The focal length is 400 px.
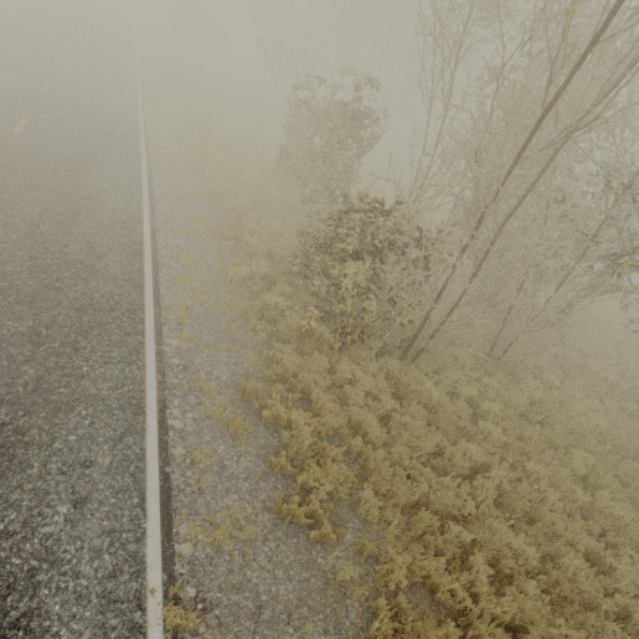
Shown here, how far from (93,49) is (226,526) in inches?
1194

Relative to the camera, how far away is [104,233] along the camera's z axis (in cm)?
964

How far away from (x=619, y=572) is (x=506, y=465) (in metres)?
2.42

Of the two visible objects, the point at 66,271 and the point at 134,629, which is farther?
the point at 66,271

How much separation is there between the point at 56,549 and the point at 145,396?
8.34 feet

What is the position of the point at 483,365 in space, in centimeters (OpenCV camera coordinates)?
(469, 137, 1158)

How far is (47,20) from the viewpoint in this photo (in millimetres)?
27039

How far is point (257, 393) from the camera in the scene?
749 cm

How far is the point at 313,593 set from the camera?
5034 mm

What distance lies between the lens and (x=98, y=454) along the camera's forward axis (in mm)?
5274

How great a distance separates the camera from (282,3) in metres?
31.2

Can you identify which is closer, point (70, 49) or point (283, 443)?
point (283, 443)

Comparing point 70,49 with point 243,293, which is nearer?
point 243,293

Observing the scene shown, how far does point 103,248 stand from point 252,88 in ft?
95.7

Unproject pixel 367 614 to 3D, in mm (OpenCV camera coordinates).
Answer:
(644, 3973, 5071)

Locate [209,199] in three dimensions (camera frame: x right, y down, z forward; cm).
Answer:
(-384, -409, 1388)

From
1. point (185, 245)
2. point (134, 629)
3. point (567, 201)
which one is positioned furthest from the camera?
point (185, 245)

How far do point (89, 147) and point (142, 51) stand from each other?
23.5 meters

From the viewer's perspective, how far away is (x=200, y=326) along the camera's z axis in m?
8.51

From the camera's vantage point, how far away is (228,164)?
656 inches

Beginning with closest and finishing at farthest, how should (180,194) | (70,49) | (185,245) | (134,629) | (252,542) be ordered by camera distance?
(134,629) → (252,542) → (185,245) → (180,194) → (70,49)

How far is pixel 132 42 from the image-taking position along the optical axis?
31884 millimetres
